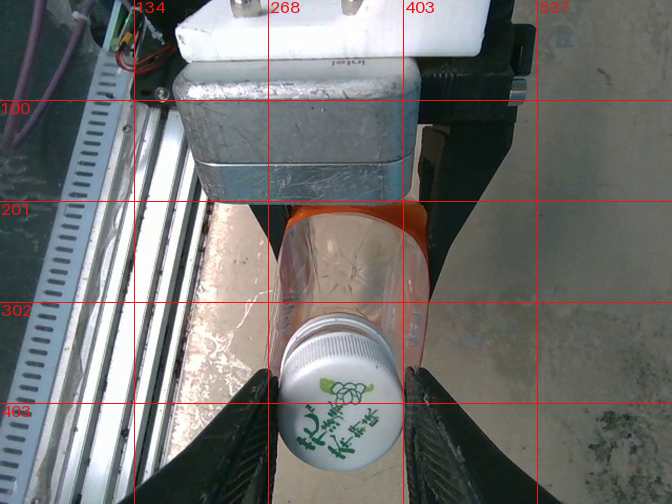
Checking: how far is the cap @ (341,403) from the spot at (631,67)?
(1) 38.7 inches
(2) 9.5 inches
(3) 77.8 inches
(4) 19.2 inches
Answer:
4
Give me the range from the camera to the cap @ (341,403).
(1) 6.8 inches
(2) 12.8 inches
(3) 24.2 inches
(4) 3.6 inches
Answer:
4
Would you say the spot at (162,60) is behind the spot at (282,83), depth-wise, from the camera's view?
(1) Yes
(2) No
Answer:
1
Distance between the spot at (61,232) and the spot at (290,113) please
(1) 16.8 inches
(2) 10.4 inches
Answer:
1
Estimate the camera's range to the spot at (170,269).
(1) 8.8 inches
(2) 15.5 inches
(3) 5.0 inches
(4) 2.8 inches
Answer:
2
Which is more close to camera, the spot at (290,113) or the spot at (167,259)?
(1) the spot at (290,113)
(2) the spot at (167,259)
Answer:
1
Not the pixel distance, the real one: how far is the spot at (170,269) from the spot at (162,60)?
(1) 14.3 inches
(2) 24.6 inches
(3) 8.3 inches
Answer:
3
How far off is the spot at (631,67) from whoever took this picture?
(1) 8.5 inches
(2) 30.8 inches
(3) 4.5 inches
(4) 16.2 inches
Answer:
4
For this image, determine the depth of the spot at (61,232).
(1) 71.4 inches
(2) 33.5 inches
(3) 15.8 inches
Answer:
3
